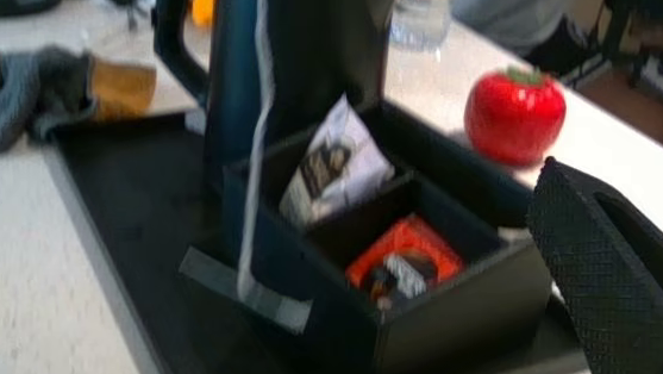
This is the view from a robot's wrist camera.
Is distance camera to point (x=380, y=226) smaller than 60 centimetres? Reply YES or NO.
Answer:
YES
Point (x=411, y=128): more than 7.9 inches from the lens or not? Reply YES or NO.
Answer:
YES
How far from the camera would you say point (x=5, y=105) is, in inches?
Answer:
24 inches
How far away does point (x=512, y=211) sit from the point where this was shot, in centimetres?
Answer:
45 centimetres
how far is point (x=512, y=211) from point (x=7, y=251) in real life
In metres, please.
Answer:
0.32 metres
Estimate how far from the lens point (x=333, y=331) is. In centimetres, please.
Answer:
41 centimetres
